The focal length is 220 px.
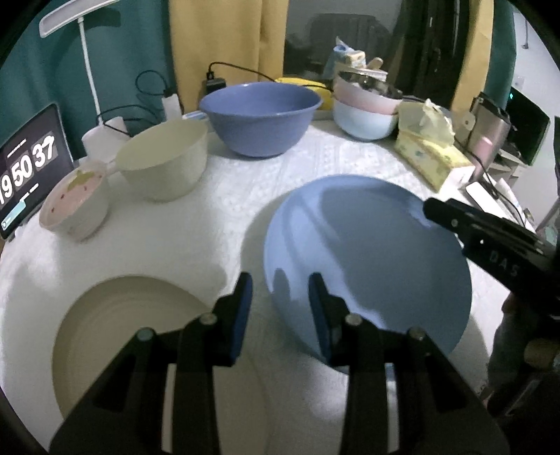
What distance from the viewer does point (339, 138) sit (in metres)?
0.33

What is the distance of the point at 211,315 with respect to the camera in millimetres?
77

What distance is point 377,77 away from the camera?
34.9 centimetres

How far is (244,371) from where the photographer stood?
0.411 feet

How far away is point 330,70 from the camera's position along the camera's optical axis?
399 millimetres

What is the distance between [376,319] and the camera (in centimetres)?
13.9

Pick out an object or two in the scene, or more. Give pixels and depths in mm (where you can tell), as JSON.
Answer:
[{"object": "beige plate", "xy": [118, 336], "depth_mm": 126}, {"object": "tablet clock", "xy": [27, 168]}, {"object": "tissue box", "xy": [430, 157], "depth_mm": 243}, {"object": "cream bowl", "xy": [164, 161]}, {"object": "light blue plate", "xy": [368, 259], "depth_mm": 170}, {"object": "purple bowl", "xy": [260, 116], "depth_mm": 201}]

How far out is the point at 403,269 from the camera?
0.16 m

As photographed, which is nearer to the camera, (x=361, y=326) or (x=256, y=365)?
(x=361, y=326)

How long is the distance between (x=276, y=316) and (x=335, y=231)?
0.09 m

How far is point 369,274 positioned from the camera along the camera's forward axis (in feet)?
0.53

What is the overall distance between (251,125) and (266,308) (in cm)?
18.4

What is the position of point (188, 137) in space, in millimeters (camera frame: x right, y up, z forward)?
(-121, 118, 253)

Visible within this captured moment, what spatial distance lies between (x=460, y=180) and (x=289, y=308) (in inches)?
12.68

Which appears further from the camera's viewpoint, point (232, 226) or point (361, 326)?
point (232, 226)

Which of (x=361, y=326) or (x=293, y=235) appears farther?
(x=293, y=235)

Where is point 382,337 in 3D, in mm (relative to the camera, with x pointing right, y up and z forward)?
(40, -43, 68)

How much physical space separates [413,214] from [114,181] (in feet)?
1.32
